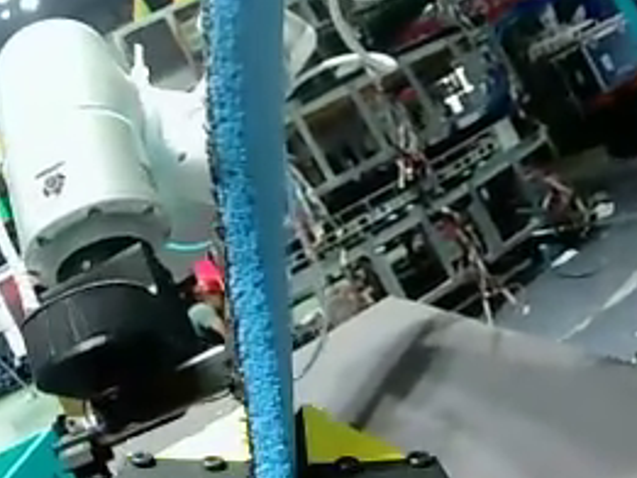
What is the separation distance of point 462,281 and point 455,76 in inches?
42.96

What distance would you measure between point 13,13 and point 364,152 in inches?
179.78

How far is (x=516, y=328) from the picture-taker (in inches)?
88.04

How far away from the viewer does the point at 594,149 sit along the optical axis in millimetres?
4258

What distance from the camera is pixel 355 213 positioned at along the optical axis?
253.9 centimetres

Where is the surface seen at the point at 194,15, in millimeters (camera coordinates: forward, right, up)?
(2223, -583, 1048)

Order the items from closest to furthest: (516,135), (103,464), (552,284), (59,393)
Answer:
1. (59,393)
2. (103,464)
3. (552,284)
4. (516,135)

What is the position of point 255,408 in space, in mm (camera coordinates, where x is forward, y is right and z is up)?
(76, -10, -26)

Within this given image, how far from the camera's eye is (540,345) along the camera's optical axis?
0.52 metres

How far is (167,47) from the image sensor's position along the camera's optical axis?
222.3cm

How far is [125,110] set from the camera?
31.7 cm

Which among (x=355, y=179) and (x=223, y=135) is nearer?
(x=223, y=135)

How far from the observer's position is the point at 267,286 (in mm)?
71

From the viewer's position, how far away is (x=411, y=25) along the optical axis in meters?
2.67

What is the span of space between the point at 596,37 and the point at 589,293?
3389 mm

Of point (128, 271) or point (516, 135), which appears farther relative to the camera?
point (516, 135)

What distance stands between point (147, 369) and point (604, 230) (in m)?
2.98

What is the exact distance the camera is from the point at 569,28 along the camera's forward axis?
4467 millimetres

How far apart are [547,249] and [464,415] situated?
2.60 meters

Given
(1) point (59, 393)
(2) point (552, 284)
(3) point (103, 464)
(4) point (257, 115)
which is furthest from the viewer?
(2) point (552, 284)

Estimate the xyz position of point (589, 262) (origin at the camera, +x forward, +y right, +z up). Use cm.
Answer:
(242.4, 140.7, -13.0)

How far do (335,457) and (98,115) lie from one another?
271 mm
